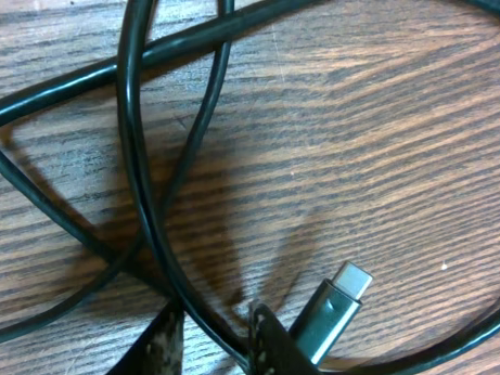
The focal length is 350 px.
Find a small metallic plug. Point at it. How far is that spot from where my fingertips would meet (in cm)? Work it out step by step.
Where the fingertips would meet: pixel (219, 320), depth ≈ 9.5 cm
Small metallic plug: pixel (331, 309), depth ≈ 8.7 cm
Ahead = object depth - fingertip depth = 8.7 - 9.5 = -0.8 cm
Right of the fingertips ≈ 2.8 cm
Down from the fingertips ≈ -0.6 cm
Total distance = √(ahead² + right² + down²) = √((-0.8)² + 2.8² + (-0.6)²) = 3.0 cm
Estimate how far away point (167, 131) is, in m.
0.093
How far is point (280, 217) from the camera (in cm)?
10.3
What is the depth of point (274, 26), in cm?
9.2
